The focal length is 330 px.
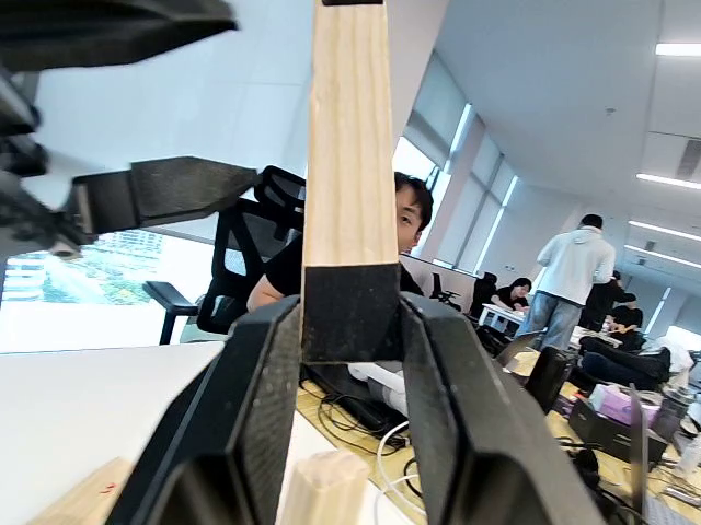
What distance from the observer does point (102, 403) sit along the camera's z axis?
441mm

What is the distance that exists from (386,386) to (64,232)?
58.3cm

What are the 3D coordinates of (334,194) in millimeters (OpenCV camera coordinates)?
(-5, -28, 107)

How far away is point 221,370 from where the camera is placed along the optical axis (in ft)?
0.207

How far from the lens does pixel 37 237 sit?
0.406 feet

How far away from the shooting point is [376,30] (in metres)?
0.122

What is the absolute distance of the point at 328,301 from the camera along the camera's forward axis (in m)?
0.099

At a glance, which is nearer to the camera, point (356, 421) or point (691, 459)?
point (356, 421)

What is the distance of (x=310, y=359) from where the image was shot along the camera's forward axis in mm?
97

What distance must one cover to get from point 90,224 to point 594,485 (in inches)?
34.61

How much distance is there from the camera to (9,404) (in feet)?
1.259

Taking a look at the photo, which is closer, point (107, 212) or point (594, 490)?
point (107, 212)

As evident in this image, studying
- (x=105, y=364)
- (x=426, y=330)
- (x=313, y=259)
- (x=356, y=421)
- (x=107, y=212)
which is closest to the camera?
(x=426, y=330)

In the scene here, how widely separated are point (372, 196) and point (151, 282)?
1.163 m

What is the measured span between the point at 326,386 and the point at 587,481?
543mm

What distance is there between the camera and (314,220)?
105 millimetres

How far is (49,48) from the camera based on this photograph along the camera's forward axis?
11.6 cm

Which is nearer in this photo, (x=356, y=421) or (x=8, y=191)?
(x=8, y=191)

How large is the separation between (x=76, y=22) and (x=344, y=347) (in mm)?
142

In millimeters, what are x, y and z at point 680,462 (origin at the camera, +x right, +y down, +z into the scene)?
(974, 532, 955)

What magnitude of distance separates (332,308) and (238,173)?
94 mm

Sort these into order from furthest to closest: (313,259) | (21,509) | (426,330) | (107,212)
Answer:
(21,509)
(107,212)
(313,259)
(426,330)

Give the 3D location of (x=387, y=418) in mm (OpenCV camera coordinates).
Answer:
(69, 256, 623)
